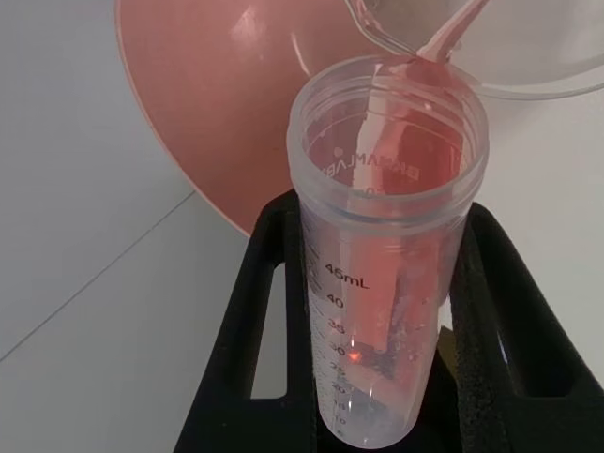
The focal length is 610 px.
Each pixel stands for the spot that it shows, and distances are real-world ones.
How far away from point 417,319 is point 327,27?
0.567ft

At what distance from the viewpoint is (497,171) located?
27.4cm

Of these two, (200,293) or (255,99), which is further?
(200,293)

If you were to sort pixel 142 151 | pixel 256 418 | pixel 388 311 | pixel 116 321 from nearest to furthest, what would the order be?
pixel 256 418 → pixel 388 311 → pixel 142 151 → pixel 116 321

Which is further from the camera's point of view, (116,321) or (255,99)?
(116,321)

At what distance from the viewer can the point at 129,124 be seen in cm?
37.0

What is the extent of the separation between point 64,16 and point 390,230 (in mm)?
258

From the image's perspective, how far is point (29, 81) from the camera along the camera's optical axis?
0.30 metres

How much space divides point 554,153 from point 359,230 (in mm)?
176

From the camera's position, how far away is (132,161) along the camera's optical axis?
1.270 ft

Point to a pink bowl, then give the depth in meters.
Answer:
(200, 60), 0.275 meters

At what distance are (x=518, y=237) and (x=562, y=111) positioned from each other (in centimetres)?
7.7

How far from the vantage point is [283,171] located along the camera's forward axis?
0.29 metres

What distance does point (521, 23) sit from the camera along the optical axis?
22.2cm

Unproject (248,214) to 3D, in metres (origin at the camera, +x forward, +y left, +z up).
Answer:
(0.289, 0.025, 0.006)

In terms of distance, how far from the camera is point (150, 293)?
45.8cm

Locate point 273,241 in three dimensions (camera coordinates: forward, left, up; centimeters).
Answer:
(11.9, 0.5, -0.3)

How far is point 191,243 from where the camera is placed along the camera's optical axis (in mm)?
477
